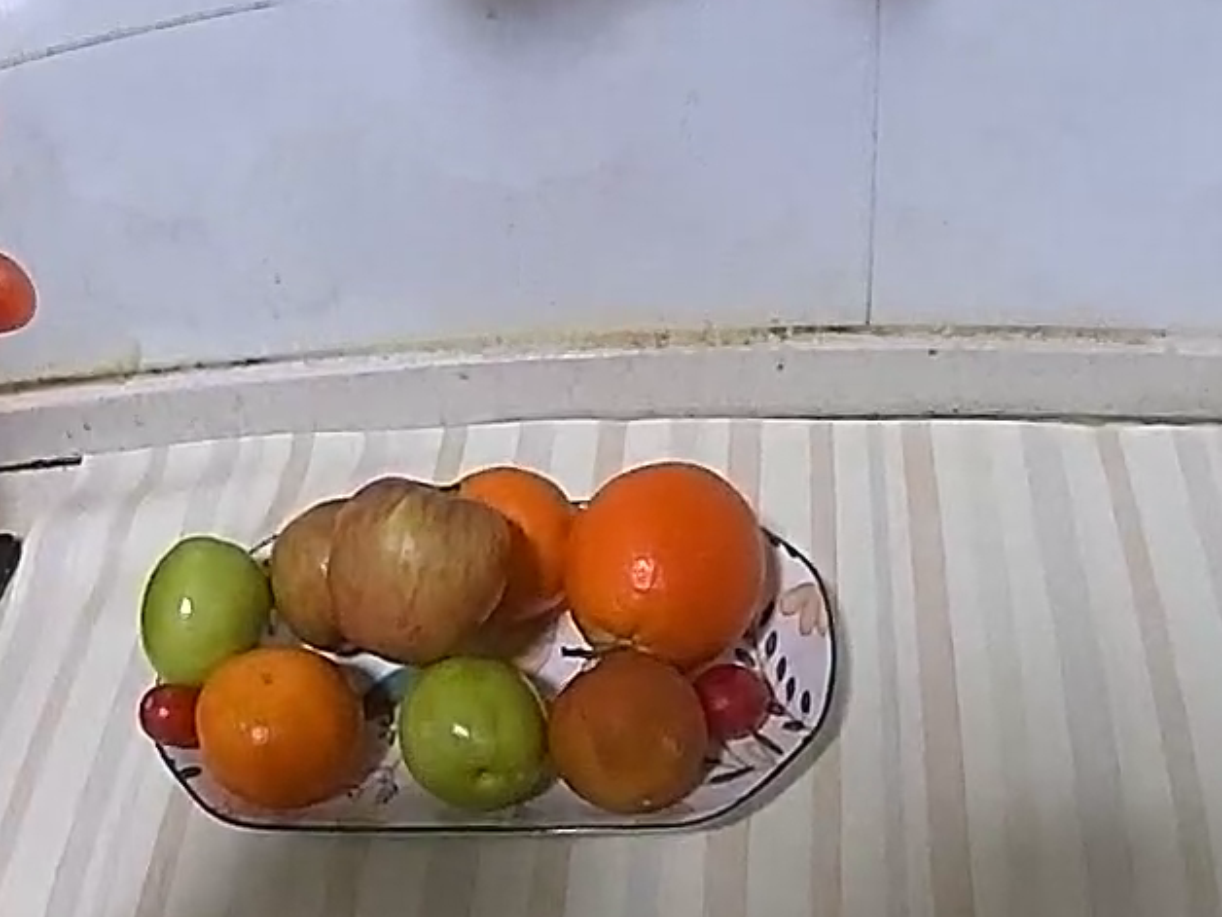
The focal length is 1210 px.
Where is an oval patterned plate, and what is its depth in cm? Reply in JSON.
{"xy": [787, 647], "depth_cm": 47.3}
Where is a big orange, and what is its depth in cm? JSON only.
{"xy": [668, 551], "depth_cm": 42.8}
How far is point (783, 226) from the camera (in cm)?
50.8
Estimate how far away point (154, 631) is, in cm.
44.4
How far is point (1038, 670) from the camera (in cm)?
48.1
